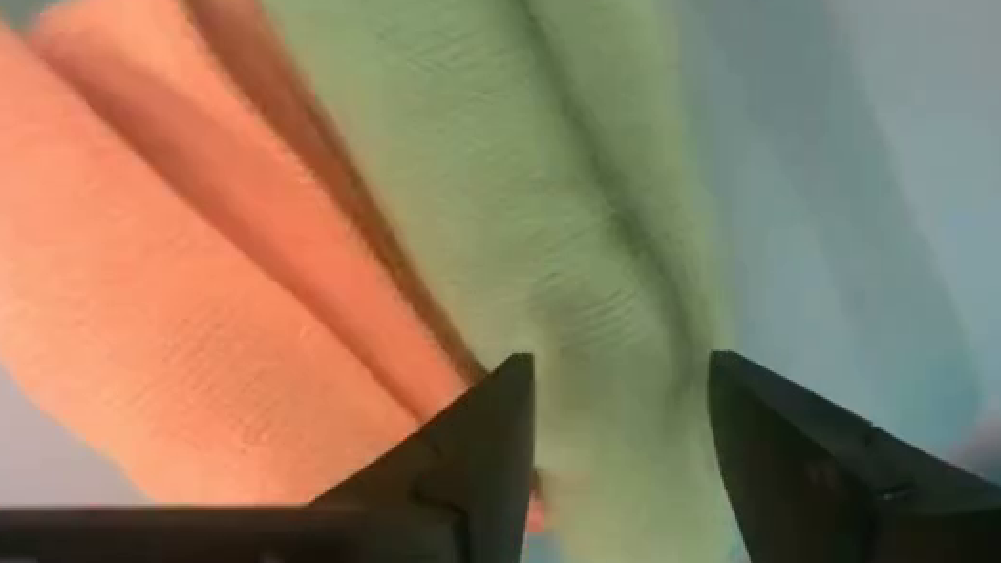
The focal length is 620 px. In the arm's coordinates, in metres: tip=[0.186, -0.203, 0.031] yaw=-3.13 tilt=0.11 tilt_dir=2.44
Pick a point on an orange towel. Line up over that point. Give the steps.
Orange towel: at (159, 285)
Going straight down, the gripper lands at: (607, 320)
Error right in the picture ≈ -0.079 m
Error up in the picture ≈ 0.015 m
Picture right, in the arm's axes = (cos(yaw), sin(yaw)) = (cos(-3.13), sin(-3.13)) = (-1.000, -0.012)
Picture up, in the arm's axes = (-sin(yaw), cos(yaw)) = (0.012, -1.000)
Move = error right * picture right + error up * picture up = -0.079 * (-1.000, -0.012) + 0.015 * (0.012, -1.000) = (0.079, -0.014) m
Goal = tip + move = (0.186, -0.203) + (0.079, -0.014) = (0.265, -0.217) m
Distance to move = sqrt(0.079^2 + (-0.014)^2) = 0.080 m
Already lined up (within 0.02 m)? 0.080 >= 0.02, so no
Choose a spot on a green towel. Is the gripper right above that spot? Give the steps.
Green towel: at (520, 208)
Going straight down, the gripper lands at: (607, 320)
Error right in the picture ≈ -0.017 m
Error up in the picture ≈ 0.023 m
Picture right, in the arm's axes = (cos(yaw), sin(yaw)) = (cos(-3.13), sin(-3.13)) = (-1.000, -0.012)
Picture up, in the arm's axes = (-sin(yaw), cos(yaw)) = (0.012, -1.000)
Move = error right * picture right + error up * picture up = -0.017 * (-1.000, -0.012) + 0.023 * (0.012, -1.000) = (0.017, -0.023) m
Goal = tip + move = (0.186, -0.203) + (0.017, -0.023) = (0.203, -0.226) m
Distance to move = sqrt(0.017^2 + (-0.023)^2) = 0.029 m
Lined up (within 0.02 m)? 0.029 >= 0.02, so no
